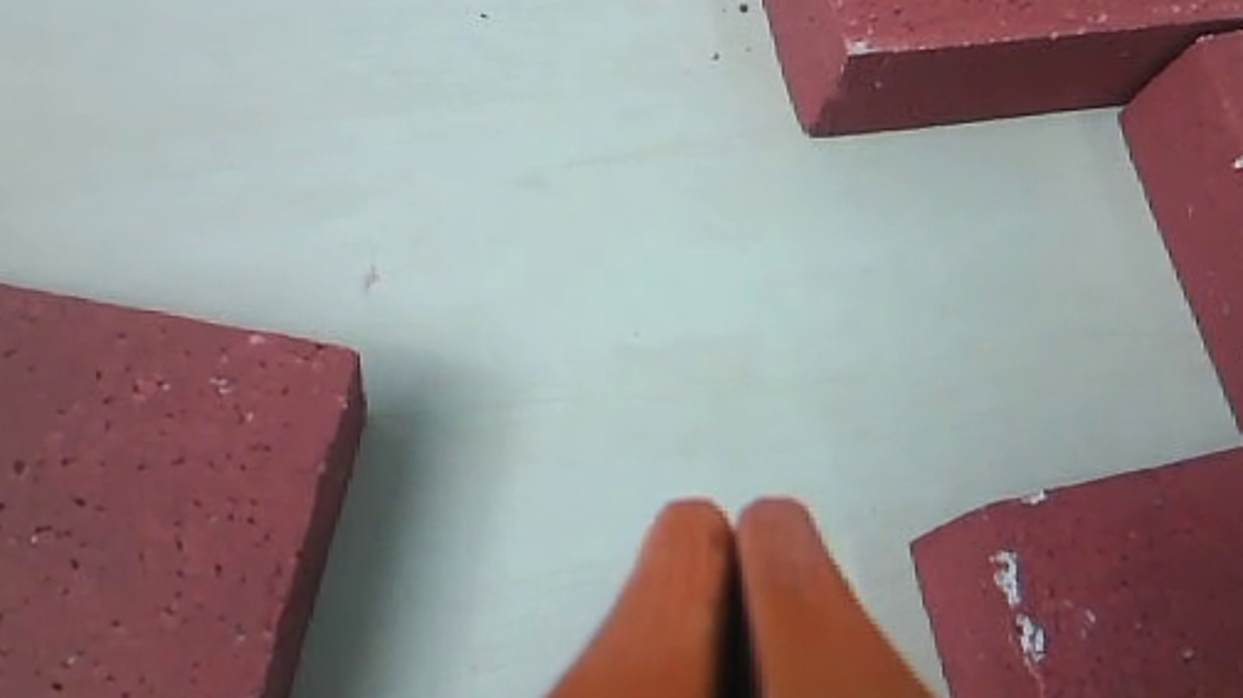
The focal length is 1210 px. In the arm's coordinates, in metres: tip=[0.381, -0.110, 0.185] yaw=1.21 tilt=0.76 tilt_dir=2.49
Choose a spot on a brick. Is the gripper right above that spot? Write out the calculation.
Brick: at (144, 464)
Spot straight below the gripper: (510, 679)
Offset right in the image ~ -0.082 m
Offset up in the image ~ 0.040 m
Image right, in the arm's axes = (cos(yaw), sin(yaw)) = (cos(1.21), sin(1.21)) = (0.353, 0.936)
Image up, in the arm's axes = (-sin(yaw), cos(yaw)) = (-0.936, 0.353)
Move = offset right * image right + offset up * image up = -0.082 * (0.353, 0.936) + 0.040 * (-0.936, 0.353) = (-0.066, -0.063) m
Target = tip + move = (0.381, -0.110) + (-0.066, -0.063) = (0.315, -0.173) m
Distance to move = sqrt((-0.066)**2 + (-0.063)**2) = 0.091 m
Lined up (within 0.02 m)? 0.091 >= 0.02, so no
